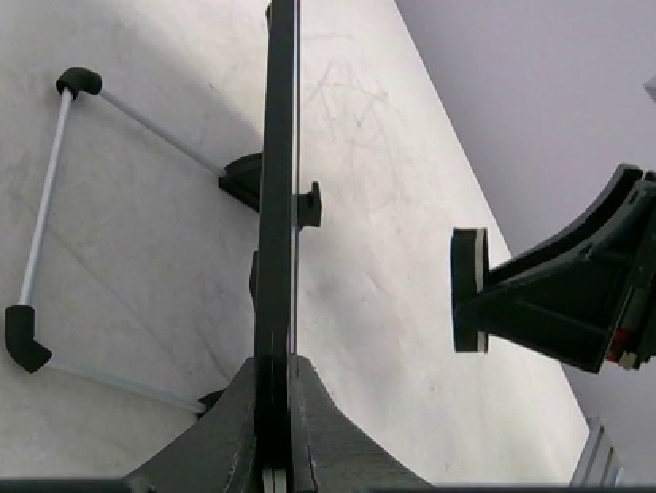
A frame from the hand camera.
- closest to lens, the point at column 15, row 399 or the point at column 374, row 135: the point at column 15, row 399
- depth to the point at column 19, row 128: 274 millimetres
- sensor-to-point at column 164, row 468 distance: 79 millimetres
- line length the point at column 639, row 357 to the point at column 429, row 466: 176 millimetres
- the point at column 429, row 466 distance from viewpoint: 442 millimetres
